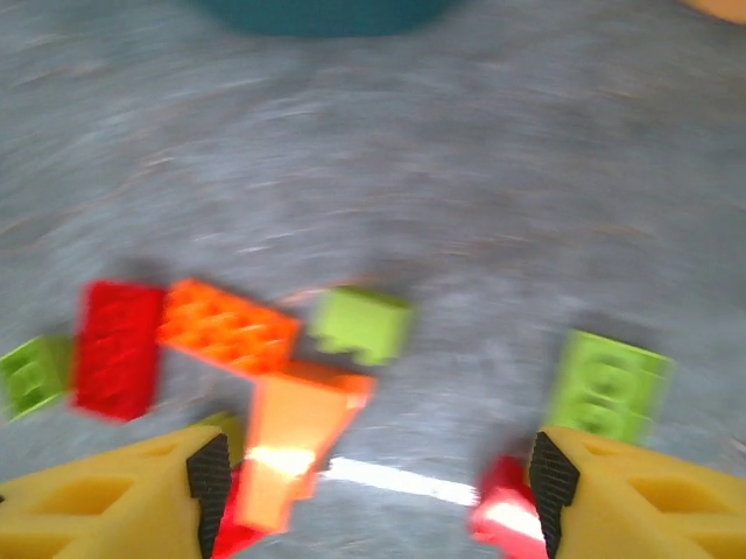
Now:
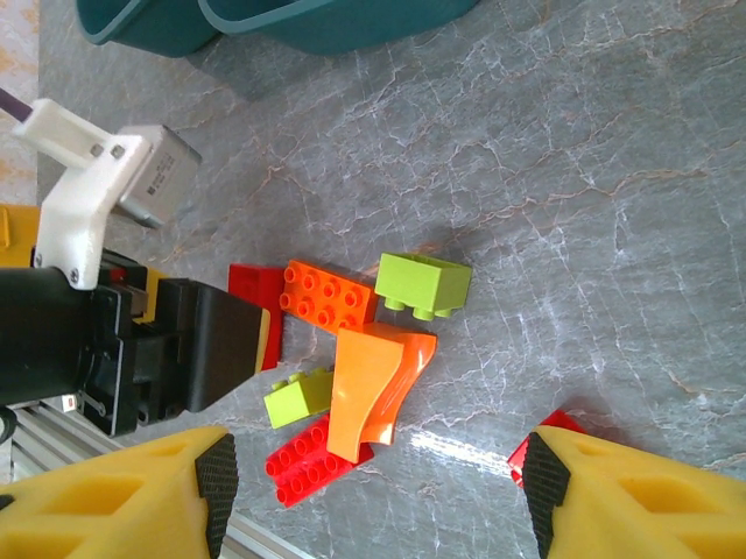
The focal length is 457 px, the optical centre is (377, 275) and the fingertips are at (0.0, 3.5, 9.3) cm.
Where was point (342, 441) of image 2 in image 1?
[264, 505]
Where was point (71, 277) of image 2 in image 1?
out of view
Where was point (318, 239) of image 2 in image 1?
[216, 255]
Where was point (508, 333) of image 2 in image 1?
[454, 375]
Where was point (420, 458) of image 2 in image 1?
[346, 510]
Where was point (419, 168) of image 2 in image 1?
[356, 188]
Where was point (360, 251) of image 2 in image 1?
[275, 275]
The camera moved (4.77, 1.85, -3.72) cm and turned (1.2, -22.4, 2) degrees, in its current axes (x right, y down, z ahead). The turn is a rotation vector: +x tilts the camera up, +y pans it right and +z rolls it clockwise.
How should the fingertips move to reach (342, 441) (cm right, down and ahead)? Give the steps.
Match in image 1: (264, 505)
Lens distortion: small
Corrected for the turn = (264, 505) rotated by (-1.2, 22.4, -2) degrees = (453, 514)
Disparity in x = 453 - 342 = 111 px
Pixels from centre = 453 - 377 = 76 px
Depth = (focal length · move right - pixels from centre · move ahead) / disparity = (457 · 4.77 - 76 · (-3.72)) / 111 = (2179.89 - (-282.72)) / 111 = 2462.61 / 111 = 22.2 cm
Right of the camera = (x - centre x) · depth / focal length = (342 - 377) · 22.2 / 457 = -1.7 cm
Down from the camera = (y - centre y) · depth / focal length = (441 - 275) · 22.2 / 457 = 8.1 cm
From the fingertips = (right, down, depth) - fingertips = (-1.7, 8.1, 22.2) - (0.0, 3.5, 9.3) = (-1.7, 4.6, 12.9) cm
Between the fingers? no
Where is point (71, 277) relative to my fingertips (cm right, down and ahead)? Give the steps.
Match in image 1: out of view, so can't triangulate
Depth by eye ≈ 18.7 cm
Right of the camera ≈ -12.7 cm
Down from the camera ≈ 0.1 cm
From the fingertips = (right, down, depth) - fingertips = (-12.7, 0.1, 18.7) - (0.0, 3.5, 9.3) = (-12.7, -3.4, 9.4) cm
Between the fingers? no
